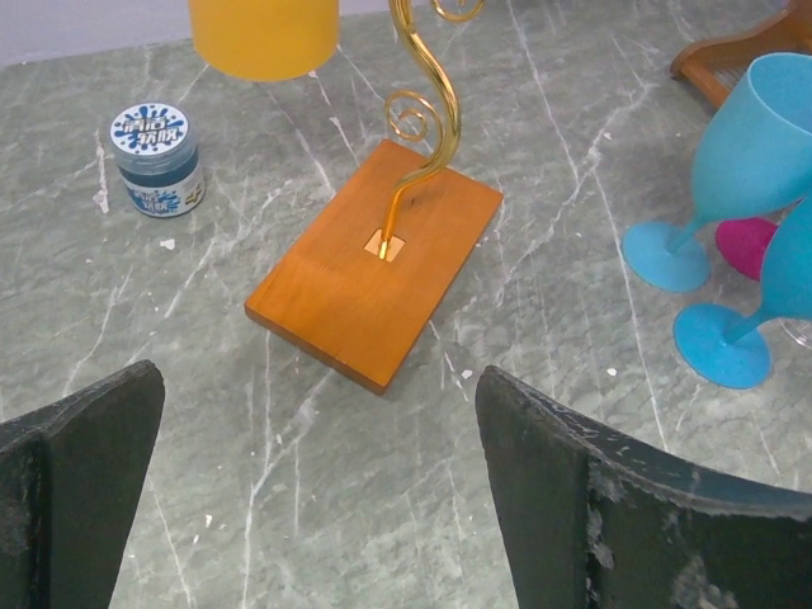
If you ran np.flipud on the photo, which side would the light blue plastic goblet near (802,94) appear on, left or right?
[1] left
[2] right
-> [2]
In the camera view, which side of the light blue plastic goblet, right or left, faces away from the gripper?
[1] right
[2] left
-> [1]
